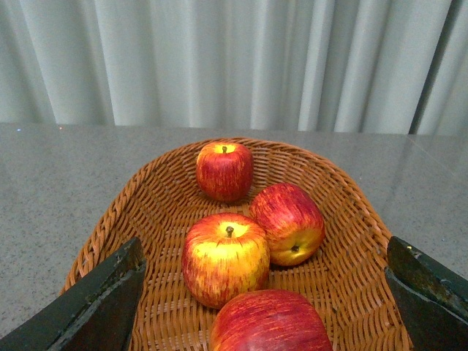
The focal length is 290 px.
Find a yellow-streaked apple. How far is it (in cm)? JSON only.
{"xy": [225, 258], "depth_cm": 20.6}
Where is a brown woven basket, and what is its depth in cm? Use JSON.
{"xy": [146, 197], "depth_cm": 30.9}
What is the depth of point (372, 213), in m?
0.256
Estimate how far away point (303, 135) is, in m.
0.616
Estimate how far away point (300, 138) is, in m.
0.599
